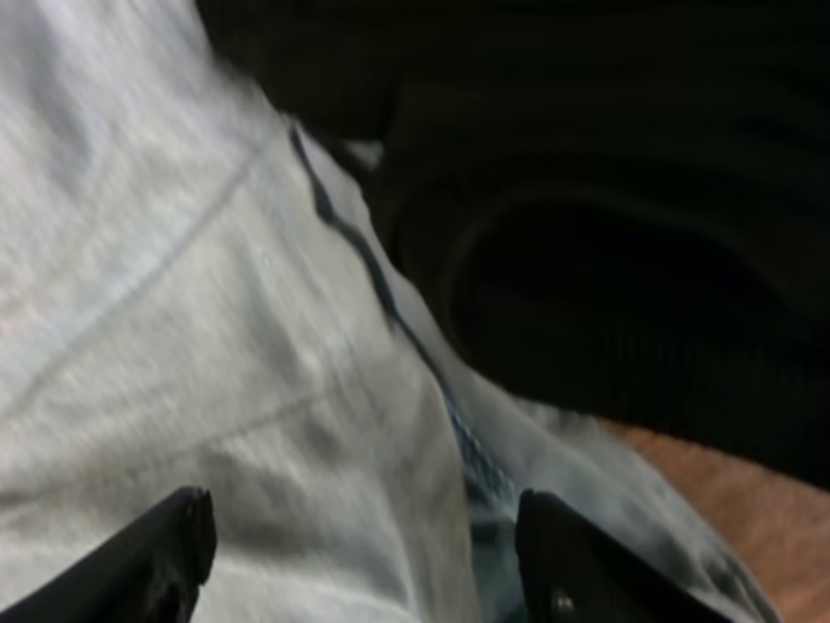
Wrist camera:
### teleop check: sideways distance from claw to the black shirt seen at column 682, row 225? A rough figure will do.
2 inches to the right

### How far is the black shirt seen at column 682, row 225 in front of your fingers, counting only the gripper's forward direction? A rough figure will do.
1 inch

